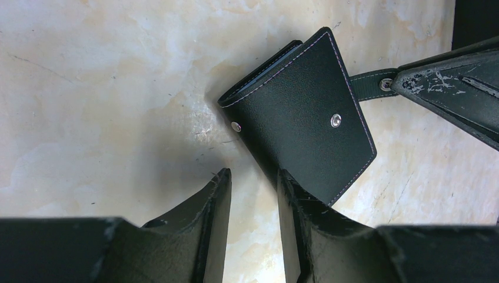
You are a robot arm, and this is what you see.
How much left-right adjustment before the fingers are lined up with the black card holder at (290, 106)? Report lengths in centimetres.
right 2.1 cm
